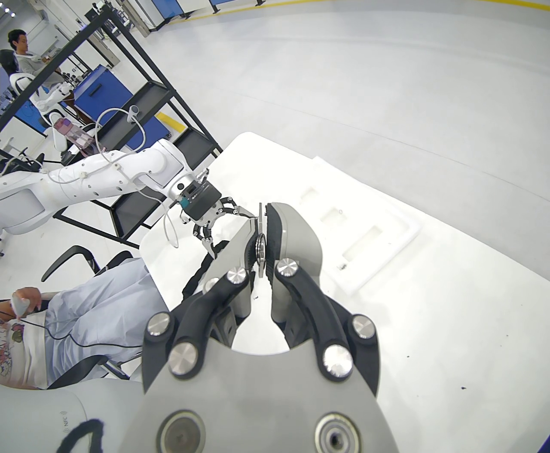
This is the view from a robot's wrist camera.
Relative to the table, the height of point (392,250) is 0.028m.
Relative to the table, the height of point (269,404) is 0.421m.
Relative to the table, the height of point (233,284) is 0.409m.
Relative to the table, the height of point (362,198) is 0.026m.
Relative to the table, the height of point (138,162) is 0.284m.
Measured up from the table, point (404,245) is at 0.017m.
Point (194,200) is 0.246m above the table.
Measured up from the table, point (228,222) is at 0.000m.
